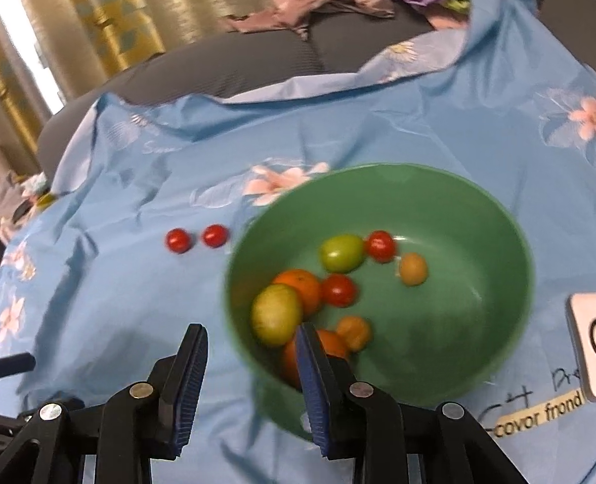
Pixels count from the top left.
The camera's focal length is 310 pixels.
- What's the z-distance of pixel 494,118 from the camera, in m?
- Its depth is about 0.441 m.
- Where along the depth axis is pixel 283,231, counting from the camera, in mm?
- 259 mm from the camera.
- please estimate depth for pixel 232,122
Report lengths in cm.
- Its depth is about 59.4 cm.
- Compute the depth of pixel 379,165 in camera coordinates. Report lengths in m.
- About 0.254 m from the camera.
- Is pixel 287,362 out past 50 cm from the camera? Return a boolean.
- false
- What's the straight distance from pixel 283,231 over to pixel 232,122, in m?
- Somewhere around 0.426 m.
